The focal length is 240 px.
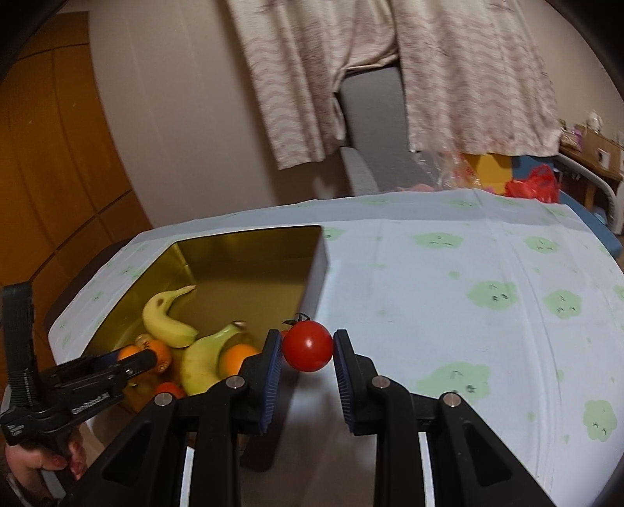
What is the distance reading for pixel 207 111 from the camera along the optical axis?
101.4 cm

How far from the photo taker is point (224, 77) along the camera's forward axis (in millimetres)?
884

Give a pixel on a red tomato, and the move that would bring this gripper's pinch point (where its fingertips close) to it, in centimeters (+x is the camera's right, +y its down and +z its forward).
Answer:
[308,345], offset (0.0, -0.1, -1.8)

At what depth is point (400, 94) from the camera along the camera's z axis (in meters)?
0.71

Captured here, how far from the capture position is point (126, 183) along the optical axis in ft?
4.12

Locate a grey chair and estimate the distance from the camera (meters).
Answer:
[374,117], 0.781 meters

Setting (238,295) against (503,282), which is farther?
(238,295)

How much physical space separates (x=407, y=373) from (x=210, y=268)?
1.095 ft

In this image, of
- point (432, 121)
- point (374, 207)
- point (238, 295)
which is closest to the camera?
point (238, 295)

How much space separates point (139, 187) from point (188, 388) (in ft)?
5.71

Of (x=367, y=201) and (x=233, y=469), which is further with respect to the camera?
(x=367, y=201)

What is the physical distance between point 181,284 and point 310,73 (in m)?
0.95

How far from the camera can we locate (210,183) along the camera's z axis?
51.25 inches

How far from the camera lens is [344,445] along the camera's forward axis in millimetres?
141

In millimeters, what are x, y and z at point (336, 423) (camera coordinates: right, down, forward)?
(23, 116, 157)

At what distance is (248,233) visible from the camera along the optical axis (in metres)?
0.34

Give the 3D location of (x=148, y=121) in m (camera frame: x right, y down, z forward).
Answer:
(-0.985, -0.941, 1.027)

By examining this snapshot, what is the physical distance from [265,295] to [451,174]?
61.0 cm

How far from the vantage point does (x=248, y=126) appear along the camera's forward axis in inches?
42.18
